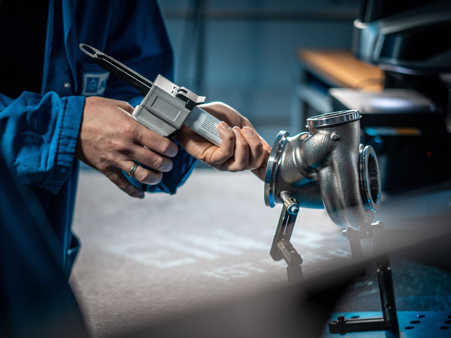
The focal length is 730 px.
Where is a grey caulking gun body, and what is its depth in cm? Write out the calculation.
Location: (162, 101)
Opposite edges: (78, 46), (220, 141)
Size in pixels = √((220 − 78)² + (141 − 46)²) = 171 px
Physical size ≈ 21.5 cm
Distance = focal length × physical size ÷ size in pixels = 730 × 21.5 ÷ 171 = 91.8 cm
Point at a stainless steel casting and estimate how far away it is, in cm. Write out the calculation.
Location: (327, 170)
Opposite edges: (275, 139), (379, 201)
Size in pixels = √((379 − 275)² + (201 − 139)²) = 121 px
Physical size ≈ 14.3 cm
Distance = focal length × physical size ÷ size in pixels = 730 × 14.3 ÷ 121 = 86.3 cm
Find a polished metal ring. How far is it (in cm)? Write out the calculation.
Location: (274, 168)
Opposite edges: (267, 205), (281, 130)
Size in pixels = √((281 − 267)² + (205 − 130)²) = 76 px
Physical size ≈ 9.4 cm
Distance = focal length × physical size ÷ size in pixels = 730 × 9.4 ÷ 76 = 90.3 cm
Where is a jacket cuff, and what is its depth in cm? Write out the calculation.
Location: (67, 139)
Opposite edges: (56, 193), (75, 96)
Size in pixels = √((75 − 56)² + (193 − 96)²) = 99 px
Physical size ≈ 12.7 cm
Distance = focal length × physical size ÷ size in pixels = 730 × 12.7 ÷ 99 = 93.6 cm
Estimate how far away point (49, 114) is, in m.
0.95
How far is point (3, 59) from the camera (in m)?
1.07
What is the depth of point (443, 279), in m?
0.96
